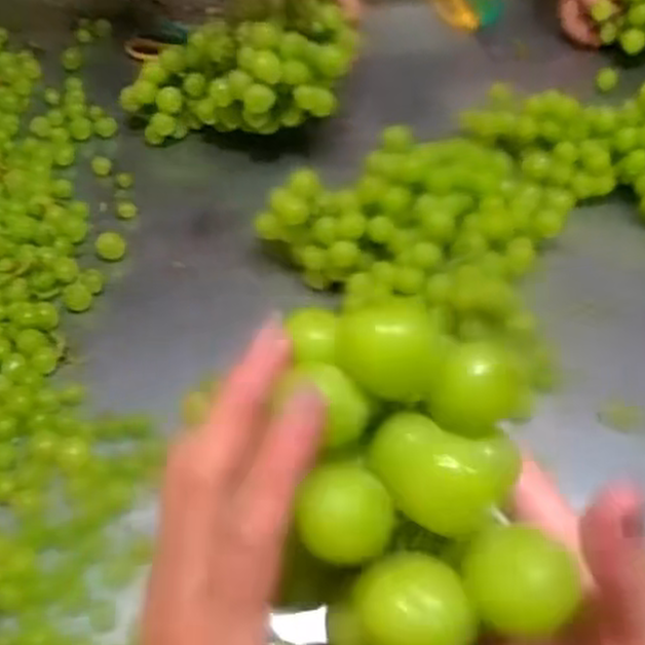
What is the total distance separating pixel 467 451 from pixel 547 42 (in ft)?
3.35

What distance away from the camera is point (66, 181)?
848 mm

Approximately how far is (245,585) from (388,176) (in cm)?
54.0

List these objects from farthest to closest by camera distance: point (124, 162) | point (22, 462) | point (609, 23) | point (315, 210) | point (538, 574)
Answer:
point (609, 23) → point (124, 162) → point (315, 210) → point (22, 462) → point (538, 574)

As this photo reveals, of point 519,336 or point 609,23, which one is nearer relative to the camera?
point 519,336

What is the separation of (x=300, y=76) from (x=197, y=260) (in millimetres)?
208

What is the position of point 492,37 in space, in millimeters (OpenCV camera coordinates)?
(227, -382, 1112)

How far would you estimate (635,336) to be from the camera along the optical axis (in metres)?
0.74

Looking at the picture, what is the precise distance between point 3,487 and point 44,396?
0.08 metres

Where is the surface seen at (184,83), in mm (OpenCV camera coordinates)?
(-147, -253, 862)

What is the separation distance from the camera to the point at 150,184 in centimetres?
85.9

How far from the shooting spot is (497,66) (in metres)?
1.12

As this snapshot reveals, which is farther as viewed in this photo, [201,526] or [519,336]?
[519,336]

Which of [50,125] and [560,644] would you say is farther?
[50,125]

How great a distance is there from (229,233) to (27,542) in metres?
0.36

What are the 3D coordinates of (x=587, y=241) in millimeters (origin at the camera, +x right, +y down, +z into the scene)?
(264, -80, 824)

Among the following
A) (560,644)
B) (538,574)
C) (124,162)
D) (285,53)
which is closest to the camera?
(538,574)

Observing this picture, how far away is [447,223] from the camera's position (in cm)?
72.0

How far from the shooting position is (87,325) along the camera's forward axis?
28.67 inches

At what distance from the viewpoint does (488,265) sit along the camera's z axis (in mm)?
729

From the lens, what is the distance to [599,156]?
0.85m

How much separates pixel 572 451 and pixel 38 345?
0.46 metres

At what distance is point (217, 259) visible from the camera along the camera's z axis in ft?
2.60
